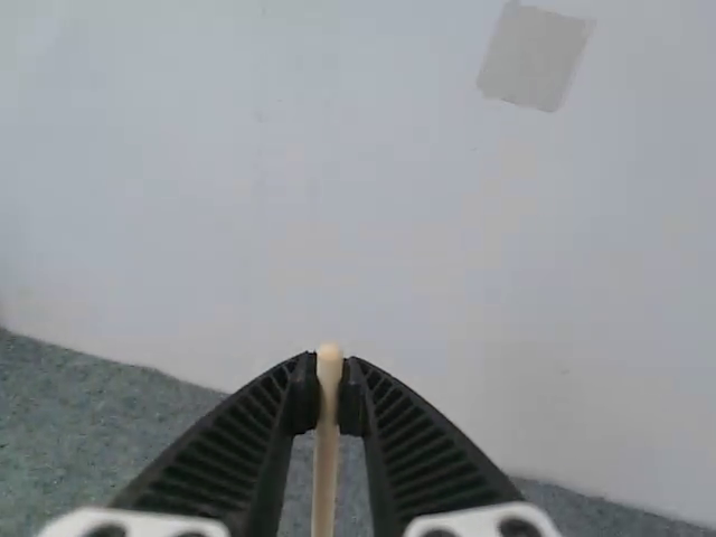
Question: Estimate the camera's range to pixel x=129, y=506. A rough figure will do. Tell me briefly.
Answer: Roughly 76 millimeters.

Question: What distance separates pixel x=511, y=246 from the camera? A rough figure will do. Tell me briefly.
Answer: Looks like 391 millimeters.

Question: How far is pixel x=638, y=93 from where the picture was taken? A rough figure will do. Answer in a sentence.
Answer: It's about 326 millimeters away.

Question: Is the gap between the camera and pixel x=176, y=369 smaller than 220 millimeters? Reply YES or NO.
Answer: NO

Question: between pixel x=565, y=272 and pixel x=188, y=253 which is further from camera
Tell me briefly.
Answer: pixel x=188, y=253

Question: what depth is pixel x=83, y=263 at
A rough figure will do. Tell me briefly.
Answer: 507 millimeters from the camera.

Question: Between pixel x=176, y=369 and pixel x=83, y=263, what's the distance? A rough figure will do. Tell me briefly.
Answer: Somewhere around 143 millimeters.

